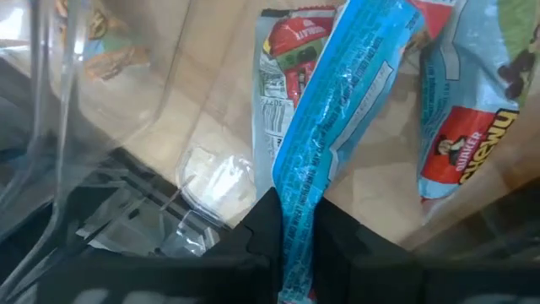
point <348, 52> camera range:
7 centimeters
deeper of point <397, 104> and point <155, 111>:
point <155, 111>
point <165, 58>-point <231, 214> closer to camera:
point <165, 58>
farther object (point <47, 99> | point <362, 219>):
point <47, 99>
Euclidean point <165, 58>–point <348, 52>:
12 centimeters
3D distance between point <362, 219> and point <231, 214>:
9 centimeters
